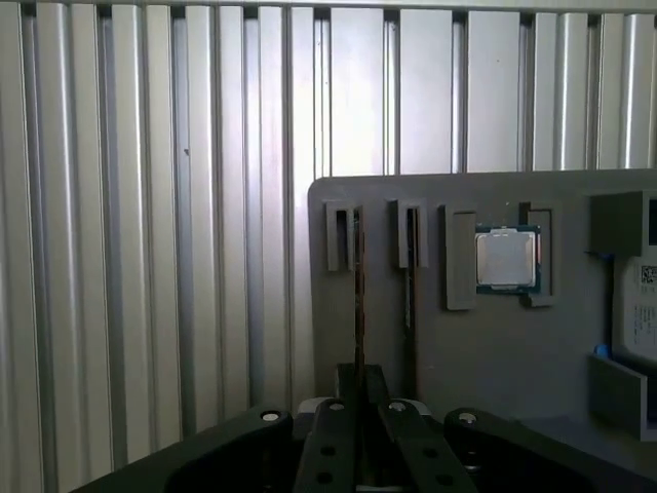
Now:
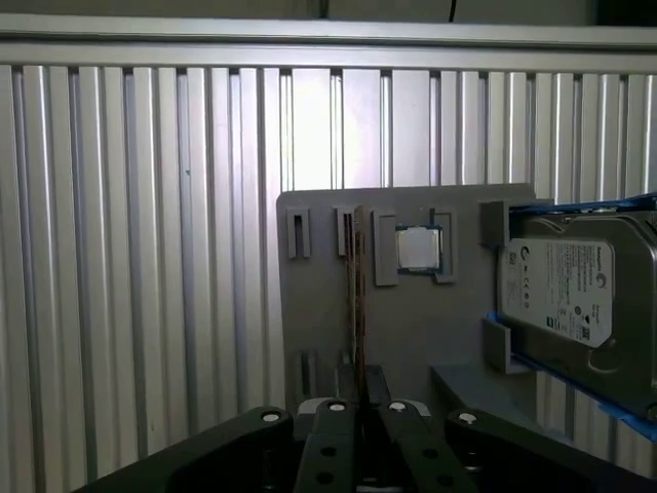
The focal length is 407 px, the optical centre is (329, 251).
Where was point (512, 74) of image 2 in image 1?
[635, 17]
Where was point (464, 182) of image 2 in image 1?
[564, 167]
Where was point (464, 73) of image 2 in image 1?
[568, 16]
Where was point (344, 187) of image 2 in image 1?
[400, 172]
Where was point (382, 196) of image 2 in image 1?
[455, 185]
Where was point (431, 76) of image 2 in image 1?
[522, 21]
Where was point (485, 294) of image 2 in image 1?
[593, 321]
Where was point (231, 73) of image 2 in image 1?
[247, 15]
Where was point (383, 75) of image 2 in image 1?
[455, 19]
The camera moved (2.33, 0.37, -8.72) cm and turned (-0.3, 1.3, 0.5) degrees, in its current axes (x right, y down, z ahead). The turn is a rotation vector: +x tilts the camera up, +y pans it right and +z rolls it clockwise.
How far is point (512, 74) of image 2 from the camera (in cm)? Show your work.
In image 1: (635, 17)
Lens distortion: small
Without the rotation = (635, 17) rotated by (0.3, -1.3, -0.5) degrees = (620, 15)
Shift in x = 620 − 512 = 108 px
Pixels from centre = 620 − 329 = 291 px
Depth = (focal length × move right − pixels from centre × move ahead) / shift = (407 × 2.33 − 291 × (-8.72)) / 108 = (948.31 − (-2537.52)) / 108 = 3485.83 / 108 = 32.3 cm
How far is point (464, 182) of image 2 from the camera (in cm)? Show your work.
In image 1: (564, 167)
Lens distortion: small
Without the rotation = (564, 167) rotated by (0.3, -1.3, -0.5) degrees = (551, 164)
Shift in x = 551 − 464 = 87 px
Pixels from centre = 551 − 329 = 222 px
Depth = (focal length × move right − pixels from centre × move ahead) / shift = (407 × 2.33 − 222 × (-8.72)) / 87 = (948.31 − (-1935.84)) / 87 = 2884.15 / 87 = 33.2 cm
